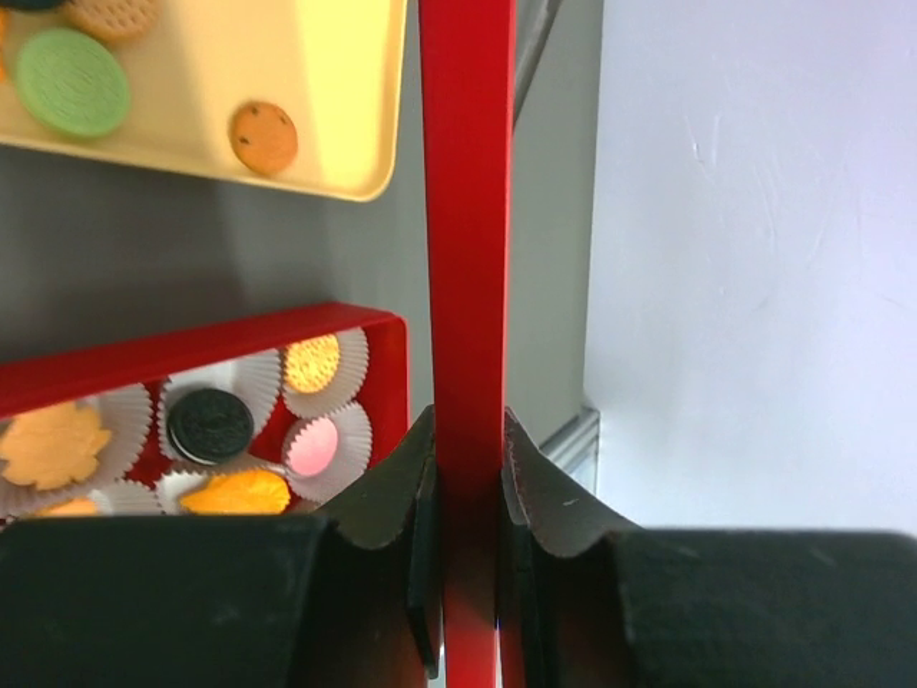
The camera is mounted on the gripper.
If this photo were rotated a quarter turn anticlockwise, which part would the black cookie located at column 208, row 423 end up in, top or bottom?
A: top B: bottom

B

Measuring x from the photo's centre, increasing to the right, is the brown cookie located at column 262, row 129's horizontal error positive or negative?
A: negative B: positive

A

